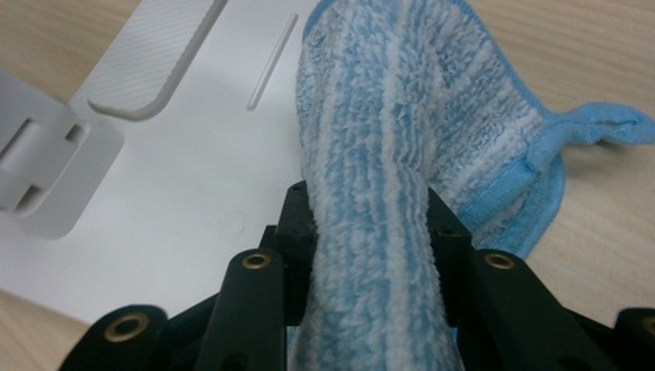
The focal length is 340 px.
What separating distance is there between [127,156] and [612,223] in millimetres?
197

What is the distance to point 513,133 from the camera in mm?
109

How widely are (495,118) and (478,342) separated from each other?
0.236 ft

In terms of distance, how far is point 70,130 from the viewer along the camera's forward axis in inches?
5.83

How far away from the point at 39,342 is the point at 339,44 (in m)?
0.149

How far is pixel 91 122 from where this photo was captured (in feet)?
0.538

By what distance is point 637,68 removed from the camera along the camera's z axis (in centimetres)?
14.1

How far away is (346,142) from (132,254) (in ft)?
0.346

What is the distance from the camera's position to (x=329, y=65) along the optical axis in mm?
86

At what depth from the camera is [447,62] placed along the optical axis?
98mm

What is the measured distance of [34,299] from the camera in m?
0.130

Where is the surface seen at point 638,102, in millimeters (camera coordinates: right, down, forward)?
(125, -33, 134)

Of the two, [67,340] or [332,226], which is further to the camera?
[67,340]

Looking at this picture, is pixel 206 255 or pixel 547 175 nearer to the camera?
pixel 547 175

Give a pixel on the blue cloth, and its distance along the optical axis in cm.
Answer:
(386, 132), 7.8 cm

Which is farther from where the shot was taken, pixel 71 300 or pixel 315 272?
pixel 71 300

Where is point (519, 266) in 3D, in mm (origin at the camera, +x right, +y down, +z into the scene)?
(39, 16, 67)

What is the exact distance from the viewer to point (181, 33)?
0.600ft
